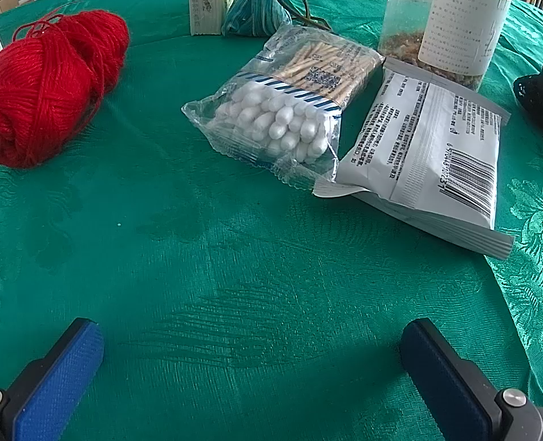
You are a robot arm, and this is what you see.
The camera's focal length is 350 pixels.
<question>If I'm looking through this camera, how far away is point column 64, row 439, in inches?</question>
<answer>Roughly 3.5 inches</answer>
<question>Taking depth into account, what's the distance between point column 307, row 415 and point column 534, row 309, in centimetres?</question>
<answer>Roughly 11.3 centimetres</answer>
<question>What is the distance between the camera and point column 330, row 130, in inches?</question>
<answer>Roughly 5.7 inches</answer>
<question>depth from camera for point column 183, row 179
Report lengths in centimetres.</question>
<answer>Roughly 15.8 centimetres</answer>
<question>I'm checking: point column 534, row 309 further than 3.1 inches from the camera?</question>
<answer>Yes</answer>
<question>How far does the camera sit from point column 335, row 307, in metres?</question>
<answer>Roughly 0.126 metres</answer>
